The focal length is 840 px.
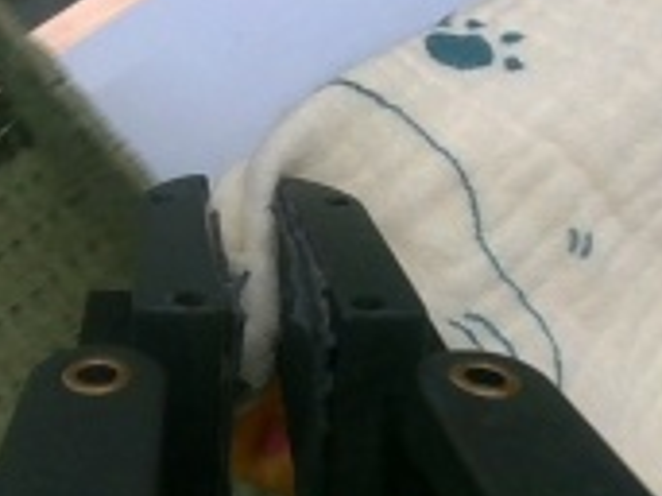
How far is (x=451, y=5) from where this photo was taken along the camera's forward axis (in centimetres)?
38.9

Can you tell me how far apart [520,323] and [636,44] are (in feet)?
0.377

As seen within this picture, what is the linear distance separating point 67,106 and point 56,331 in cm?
11.3

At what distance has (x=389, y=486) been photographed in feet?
0.283

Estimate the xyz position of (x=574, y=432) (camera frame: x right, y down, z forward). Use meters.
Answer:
(0.019, 0.015, 0.072)

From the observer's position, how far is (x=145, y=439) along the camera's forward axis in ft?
0.219

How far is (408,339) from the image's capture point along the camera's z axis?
3.34 inches

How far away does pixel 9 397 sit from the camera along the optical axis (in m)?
0.305

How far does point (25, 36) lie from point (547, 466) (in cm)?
22.1

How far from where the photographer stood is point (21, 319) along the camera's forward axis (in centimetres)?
32.1

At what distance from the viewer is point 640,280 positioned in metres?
0.287

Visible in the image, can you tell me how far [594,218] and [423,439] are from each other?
0.751 feet

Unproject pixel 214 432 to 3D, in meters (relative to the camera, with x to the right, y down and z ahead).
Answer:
(-0.012, 0.019, 0.085)

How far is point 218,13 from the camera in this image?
398 mm

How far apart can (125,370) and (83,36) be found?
358 mm

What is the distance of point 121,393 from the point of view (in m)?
0.072

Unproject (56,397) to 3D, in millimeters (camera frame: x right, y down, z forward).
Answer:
(-24, 13, 70)

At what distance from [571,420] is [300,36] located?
33.4 centimetres
